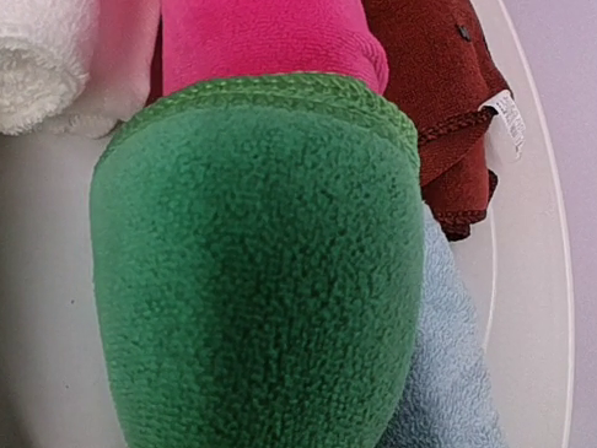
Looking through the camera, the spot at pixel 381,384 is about 6.3 cm away.
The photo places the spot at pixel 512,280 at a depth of 20.0 cm.
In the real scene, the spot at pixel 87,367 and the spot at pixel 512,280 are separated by 19.7 cm, point to point.
